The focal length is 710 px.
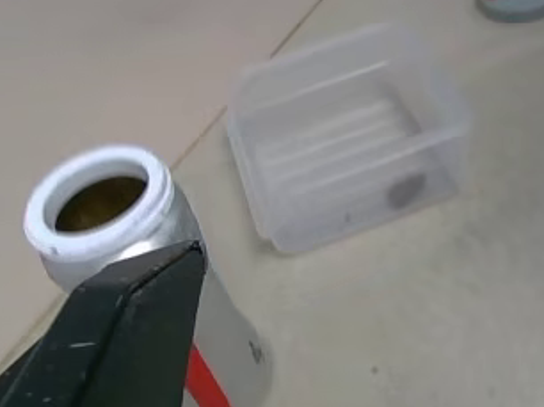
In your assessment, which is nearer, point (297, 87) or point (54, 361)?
point (54, 361)

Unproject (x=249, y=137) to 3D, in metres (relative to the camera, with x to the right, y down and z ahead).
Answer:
(-0.010, -0.033, 0.362)

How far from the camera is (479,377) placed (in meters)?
0.25

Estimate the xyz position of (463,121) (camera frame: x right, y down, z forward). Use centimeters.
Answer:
(8.4, -3.6, 30.2)

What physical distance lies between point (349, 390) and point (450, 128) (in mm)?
121

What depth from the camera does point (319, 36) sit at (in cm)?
42.7

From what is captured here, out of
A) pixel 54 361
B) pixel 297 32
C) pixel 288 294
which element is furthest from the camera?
pixel 297 32

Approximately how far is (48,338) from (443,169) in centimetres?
25.2

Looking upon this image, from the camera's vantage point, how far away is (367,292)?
290mm

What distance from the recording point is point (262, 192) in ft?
1.07

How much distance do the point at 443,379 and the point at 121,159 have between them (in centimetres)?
13.8

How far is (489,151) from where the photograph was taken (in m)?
0.32

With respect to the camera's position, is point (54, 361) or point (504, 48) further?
point (504, 48)

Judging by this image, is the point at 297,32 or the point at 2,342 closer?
the point at 2,342

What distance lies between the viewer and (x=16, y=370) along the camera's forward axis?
0.07m

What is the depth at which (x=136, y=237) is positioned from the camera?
0.20 m

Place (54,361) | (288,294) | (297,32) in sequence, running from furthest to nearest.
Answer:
(297,32)
(288,294)
(54,361)

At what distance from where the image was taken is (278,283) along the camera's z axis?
30.8 centimetres

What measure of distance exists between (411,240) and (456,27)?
160mm

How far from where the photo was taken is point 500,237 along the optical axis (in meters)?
0.29

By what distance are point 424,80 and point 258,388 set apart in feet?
0.55

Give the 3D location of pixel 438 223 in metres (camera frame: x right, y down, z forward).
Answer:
(0.074, 0.009, 0.304)

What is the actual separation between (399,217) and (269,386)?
95 millimetres
